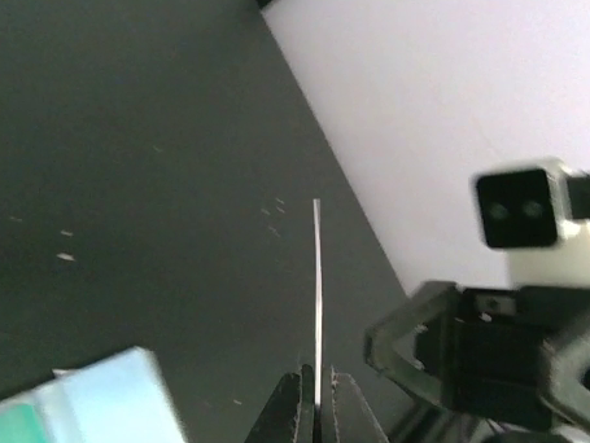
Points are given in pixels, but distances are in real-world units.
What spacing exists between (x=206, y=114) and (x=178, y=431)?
0.335 meters

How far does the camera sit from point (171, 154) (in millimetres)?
466

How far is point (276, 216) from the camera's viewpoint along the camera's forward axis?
0.557 metres

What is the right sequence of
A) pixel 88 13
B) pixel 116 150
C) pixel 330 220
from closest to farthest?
pixel 116 150
pixel 88 13
pixel 330 220

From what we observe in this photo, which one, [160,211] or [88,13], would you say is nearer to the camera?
[160,211]

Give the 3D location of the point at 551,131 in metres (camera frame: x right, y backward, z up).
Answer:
(0.357, -0.691, 0.125)

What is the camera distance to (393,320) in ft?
0.753

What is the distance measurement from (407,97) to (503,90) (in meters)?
0.145

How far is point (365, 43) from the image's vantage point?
32.73 inches

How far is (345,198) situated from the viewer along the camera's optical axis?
28.75 inches

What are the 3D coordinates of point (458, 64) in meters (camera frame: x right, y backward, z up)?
(0.246, -0.755, 0.237)

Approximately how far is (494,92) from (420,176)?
0.535ft

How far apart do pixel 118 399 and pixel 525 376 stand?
22.3 centimetres

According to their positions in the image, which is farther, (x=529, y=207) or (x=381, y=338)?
(x=529, y=207)

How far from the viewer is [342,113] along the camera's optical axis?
85.6 cm

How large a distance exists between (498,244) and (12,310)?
0.265 metres

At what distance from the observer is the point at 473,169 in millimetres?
753

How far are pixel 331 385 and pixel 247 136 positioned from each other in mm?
530

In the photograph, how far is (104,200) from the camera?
14.83 inches

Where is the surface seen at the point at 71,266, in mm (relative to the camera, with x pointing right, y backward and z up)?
(-142, -328, -28)

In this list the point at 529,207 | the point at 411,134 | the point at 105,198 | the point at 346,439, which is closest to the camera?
the point at 346,439

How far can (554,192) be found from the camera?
234mm

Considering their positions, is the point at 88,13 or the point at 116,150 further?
the point at 88,13
